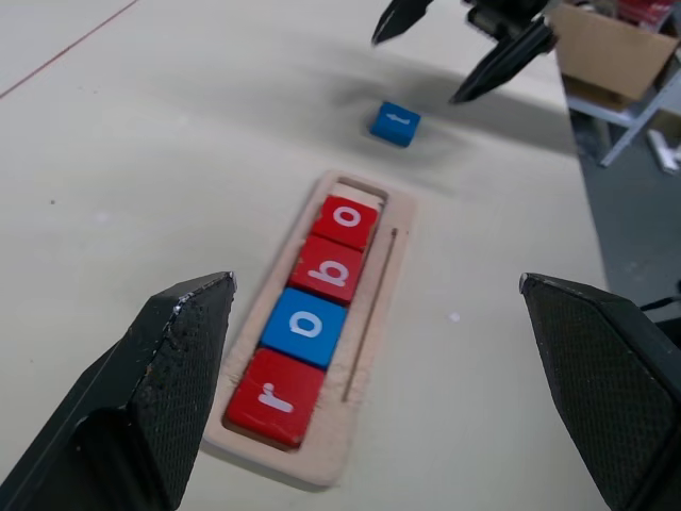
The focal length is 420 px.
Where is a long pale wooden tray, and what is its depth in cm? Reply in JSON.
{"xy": [317, 462], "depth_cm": 16.0}
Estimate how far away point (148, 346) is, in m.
0.065
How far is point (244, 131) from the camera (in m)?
0.270
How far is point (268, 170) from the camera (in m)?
0.255
